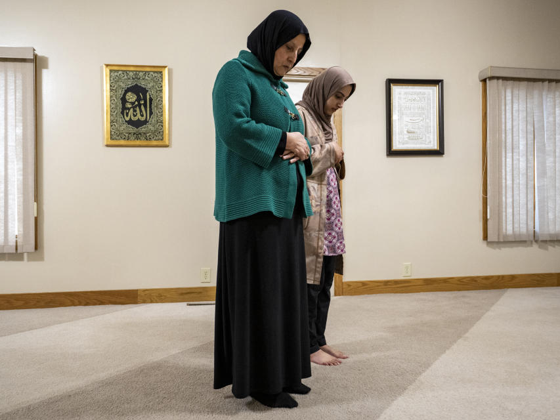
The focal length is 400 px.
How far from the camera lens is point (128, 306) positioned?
3.03 metres

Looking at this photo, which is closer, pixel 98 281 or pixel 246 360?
pixel 246 360

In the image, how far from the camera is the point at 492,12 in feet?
11.9

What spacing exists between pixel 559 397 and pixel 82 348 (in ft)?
7.11

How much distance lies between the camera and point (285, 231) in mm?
1406

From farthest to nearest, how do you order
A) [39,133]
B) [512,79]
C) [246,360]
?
[512,79], [39,133], [246,360]

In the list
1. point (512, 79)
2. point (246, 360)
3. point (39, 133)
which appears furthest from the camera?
point (512, 79)

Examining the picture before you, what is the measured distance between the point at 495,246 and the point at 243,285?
307 cm

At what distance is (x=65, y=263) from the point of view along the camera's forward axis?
10.0 ft

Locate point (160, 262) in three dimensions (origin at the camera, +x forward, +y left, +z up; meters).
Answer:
(3.17, 0.95, -0.42)

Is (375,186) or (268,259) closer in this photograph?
(268,259)

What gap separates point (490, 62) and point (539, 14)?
0.68 metres

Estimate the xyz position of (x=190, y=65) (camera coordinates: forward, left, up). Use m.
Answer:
(3.17, 0.71, 1.15)

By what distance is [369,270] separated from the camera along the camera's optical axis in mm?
3428

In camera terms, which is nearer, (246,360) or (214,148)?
(246,360)

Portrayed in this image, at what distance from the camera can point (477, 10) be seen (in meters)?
3.60

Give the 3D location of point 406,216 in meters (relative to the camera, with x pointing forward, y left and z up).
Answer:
(3.49, -1.09, -0.05)

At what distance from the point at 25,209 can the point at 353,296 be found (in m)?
2.65

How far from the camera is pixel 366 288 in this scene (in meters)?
3.40

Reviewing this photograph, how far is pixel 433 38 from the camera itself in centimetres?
352

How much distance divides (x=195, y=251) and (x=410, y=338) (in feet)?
5.74

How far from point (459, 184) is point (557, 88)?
1268 millimetres

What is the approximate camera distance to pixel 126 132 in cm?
311
